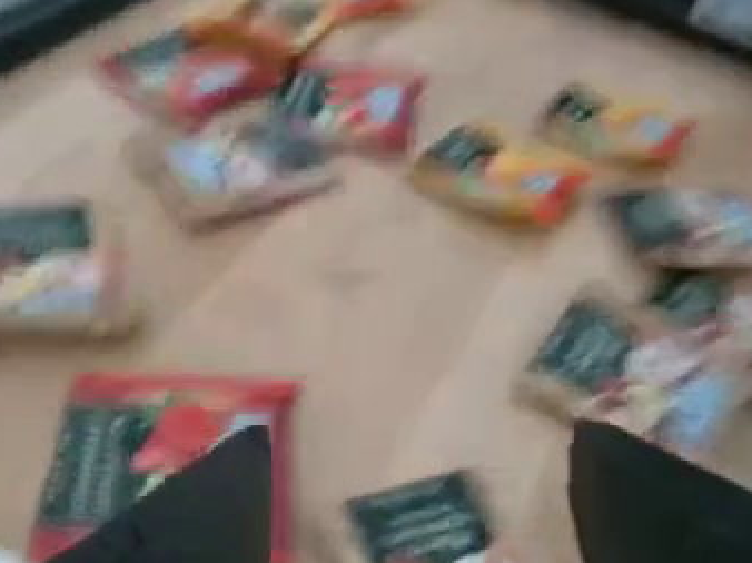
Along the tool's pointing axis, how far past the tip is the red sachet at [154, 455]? About 0.099 m.
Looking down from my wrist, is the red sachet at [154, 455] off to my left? Yes.
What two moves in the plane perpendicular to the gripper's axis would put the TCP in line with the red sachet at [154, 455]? Left: 0.071 m, down: 0.062 m.
